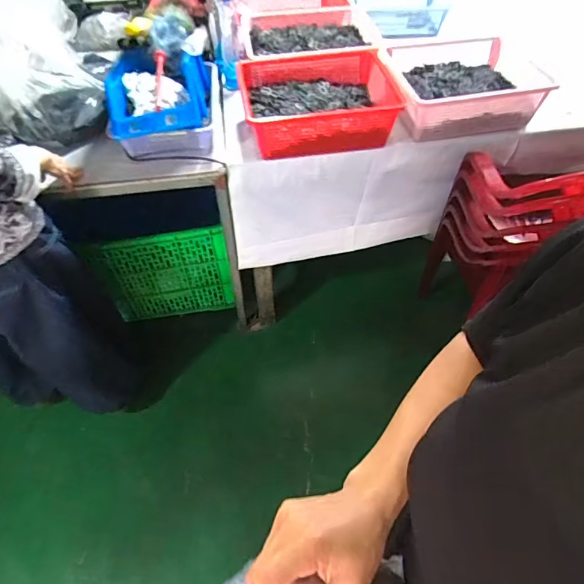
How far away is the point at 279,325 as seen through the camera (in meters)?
1.654

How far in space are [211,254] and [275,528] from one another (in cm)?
120.5

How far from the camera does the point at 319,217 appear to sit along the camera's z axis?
4.149 ft

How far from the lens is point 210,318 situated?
159.0 centimetres

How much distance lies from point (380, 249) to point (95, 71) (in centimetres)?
104.1

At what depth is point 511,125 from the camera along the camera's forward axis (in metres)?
1.106

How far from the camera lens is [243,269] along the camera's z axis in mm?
1366

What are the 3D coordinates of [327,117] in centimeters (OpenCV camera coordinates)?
(8.1, -39.9, 100.4)

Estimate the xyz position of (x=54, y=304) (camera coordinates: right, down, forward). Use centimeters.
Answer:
(-55.6, 2.9, 102.9)

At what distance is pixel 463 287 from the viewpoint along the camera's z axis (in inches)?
64.36

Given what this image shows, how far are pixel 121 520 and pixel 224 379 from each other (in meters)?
0.585

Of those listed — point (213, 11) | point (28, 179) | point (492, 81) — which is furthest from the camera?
point (213, 11)

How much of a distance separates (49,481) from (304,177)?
45.92 inches

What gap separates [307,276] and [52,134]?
839mm

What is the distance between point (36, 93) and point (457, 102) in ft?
3.330

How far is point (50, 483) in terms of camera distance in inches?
51.78

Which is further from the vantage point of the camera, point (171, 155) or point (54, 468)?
point (54, 468)

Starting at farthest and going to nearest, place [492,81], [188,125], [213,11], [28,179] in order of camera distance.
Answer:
[213,11] > [492,81] > [188,125] > [28,179]

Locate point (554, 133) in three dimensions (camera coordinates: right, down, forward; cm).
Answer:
(68.2, -41.2, 114.5)

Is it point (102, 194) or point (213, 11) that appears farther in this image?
point (213, 11)

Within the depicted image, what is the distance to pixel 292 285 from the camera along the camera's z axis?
5.081 feet

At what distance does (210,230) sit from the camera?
1.375 metres

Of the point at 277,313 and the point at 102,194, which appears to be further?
the point at 277,313
